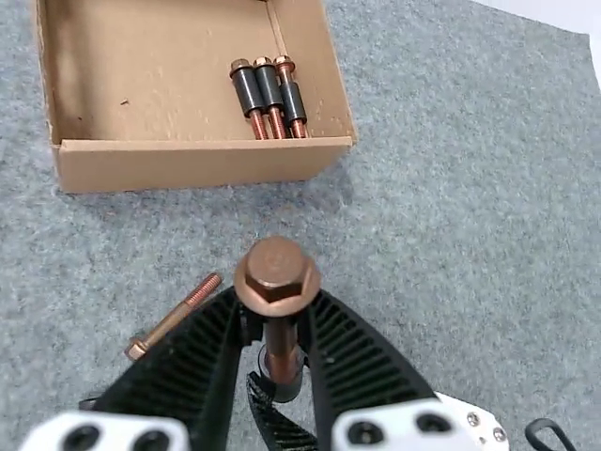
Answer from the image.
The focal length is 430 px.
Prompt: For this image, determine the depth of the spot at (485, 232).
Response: I'd say 16.4 inches.

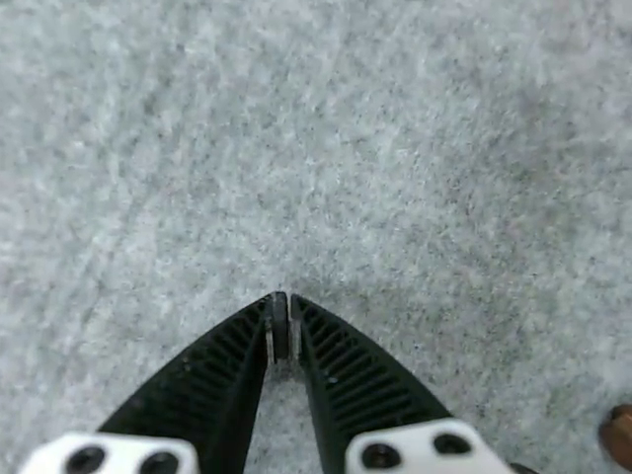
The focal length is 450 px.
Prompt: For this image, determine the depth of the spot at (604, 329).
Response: I'd say 5.3 inches.

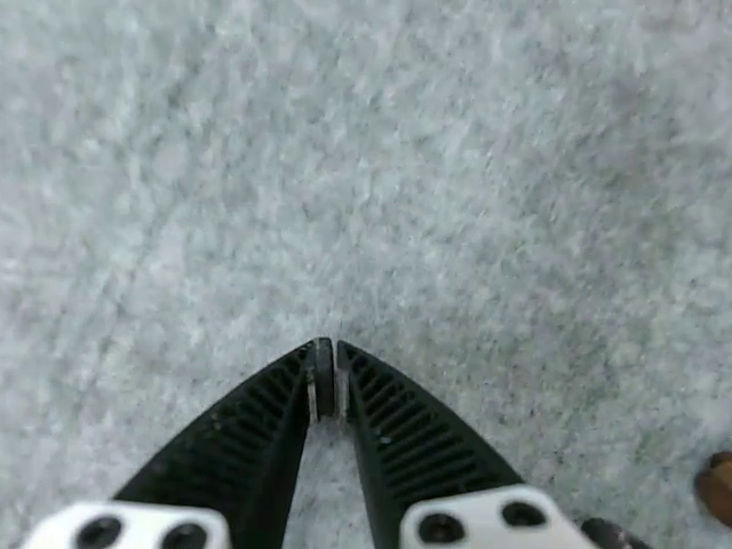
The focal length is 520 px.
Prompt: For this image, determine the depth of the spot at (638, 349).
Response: I'd say 5.2 inches.

